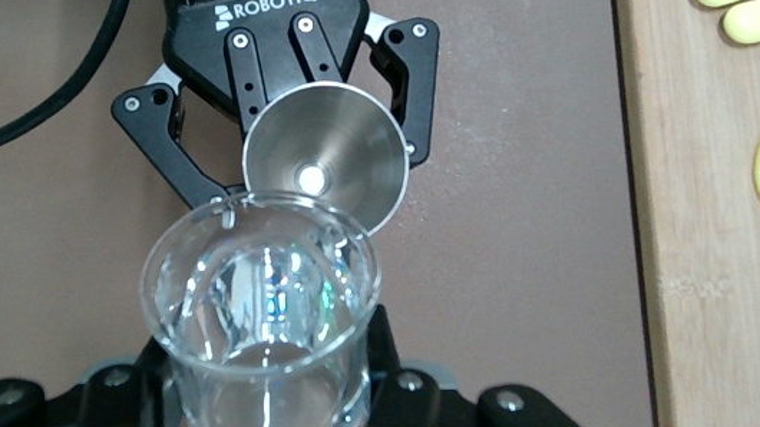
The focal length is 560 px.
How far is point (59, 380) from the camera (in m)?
0.30
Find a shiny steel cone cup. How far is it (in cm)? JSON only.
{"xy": [324, 142], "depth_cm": 18.4}
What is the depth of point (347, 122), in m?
0.17
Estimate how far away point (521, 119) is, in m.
0.31
